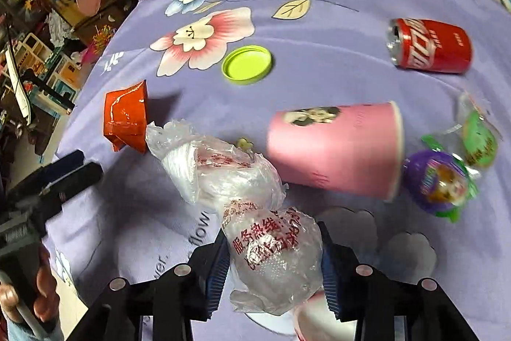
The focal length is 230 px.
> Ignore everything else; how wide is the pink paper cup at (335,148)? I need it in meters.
0.06 meters or so.
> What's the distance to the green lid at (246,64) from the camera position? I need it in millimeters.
Maybe 235 millimeters.
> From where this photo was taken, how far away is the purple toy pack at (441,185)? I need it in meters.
Close to 0.13 meters.
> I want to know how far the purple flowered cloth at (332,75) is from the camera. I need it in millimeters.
212 millimeters from the camera.
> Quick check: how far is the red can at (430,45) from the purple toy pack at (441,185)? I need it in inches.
That's roughly 5 inches.
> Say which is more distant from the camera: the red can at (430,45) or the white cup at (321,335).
That would be the red can.
